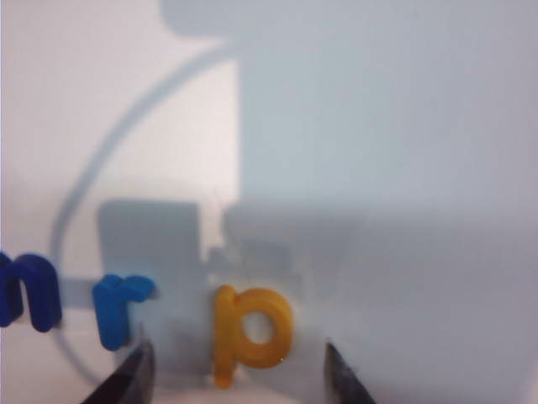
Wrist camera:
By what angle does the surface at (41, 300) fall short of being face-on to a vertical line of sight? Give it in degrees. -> 10 deg
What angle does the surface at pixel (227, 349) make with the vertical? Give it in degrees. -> 87 deg
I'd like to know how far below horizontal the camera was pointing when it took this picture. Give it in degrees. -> 70 deg
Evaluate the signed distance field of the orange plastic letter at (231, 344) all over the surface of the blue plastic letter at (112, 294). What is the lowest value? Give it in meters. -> 0.02 metres
